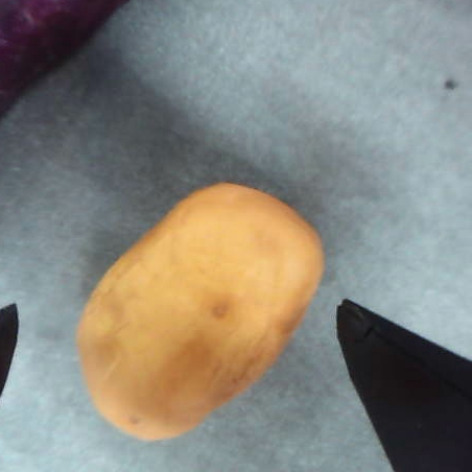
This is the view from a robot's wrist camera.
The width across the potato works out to 5.3 centimetres.
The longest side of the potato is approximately 8.8 centimetres.
